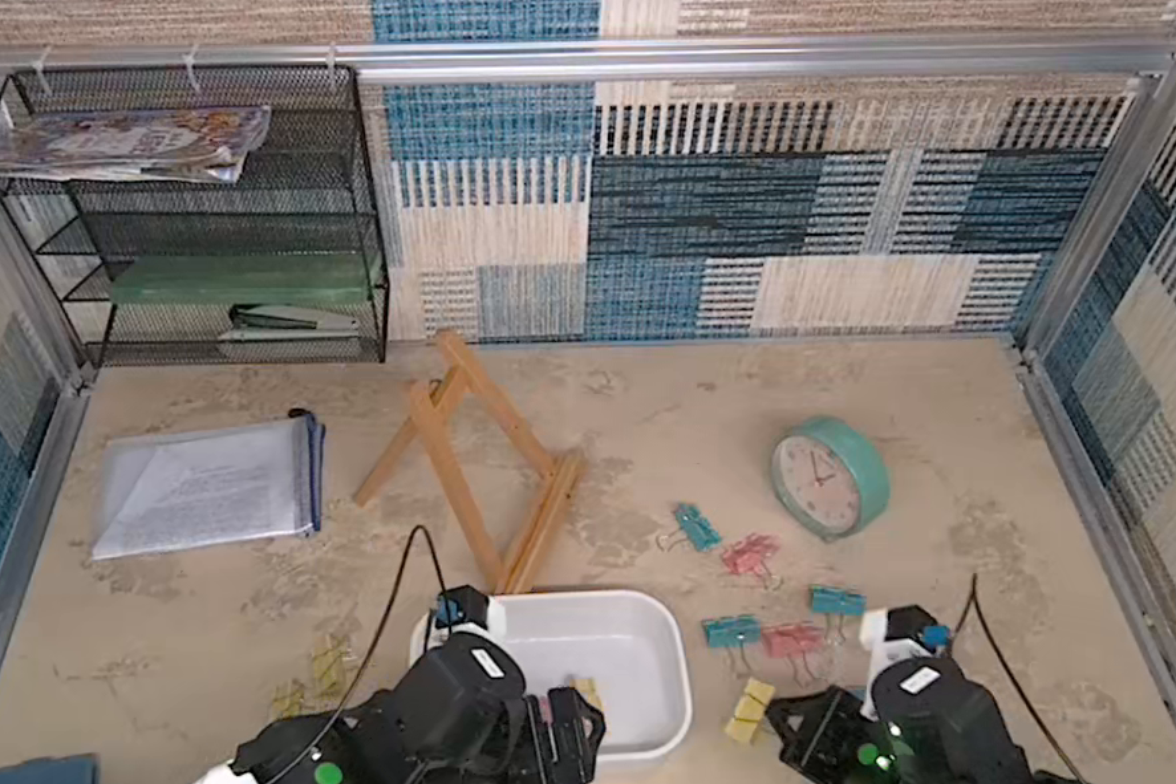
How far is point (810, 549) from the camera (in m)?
1.043
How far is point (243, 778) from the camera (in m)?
0.535
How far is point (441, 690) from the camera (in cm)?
57.2
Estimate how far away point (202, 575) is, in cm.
104.0
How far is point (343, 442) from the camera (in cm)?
113.5
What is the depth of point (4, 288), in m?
1.122
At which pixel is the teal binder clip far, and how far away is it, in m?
(698, 529), 1.044 m
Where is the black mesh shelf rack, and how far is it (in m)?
(146, 269), 1.116 m
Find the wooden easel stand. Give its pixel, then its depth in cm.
(429, 402), 87.4 cm
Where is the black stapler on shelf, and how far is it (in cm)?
(250, 323), 112.7 cm
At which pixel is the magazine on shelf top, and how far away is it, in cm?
(183, 143), 87.9 cm
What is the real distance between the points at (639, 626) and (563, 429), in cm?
30.0
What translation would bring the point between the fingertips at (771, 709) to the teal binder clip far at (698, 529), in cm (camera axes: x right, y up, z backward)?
-1.7, 12.4, -23.5
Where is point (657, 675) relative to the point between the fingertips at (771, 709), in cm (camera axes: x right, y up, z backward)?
-7.3, -0.4, -13.5
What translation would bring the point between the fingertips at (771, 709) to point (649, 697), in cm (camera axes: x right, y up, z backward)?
-8.1, -2.3, -12.9
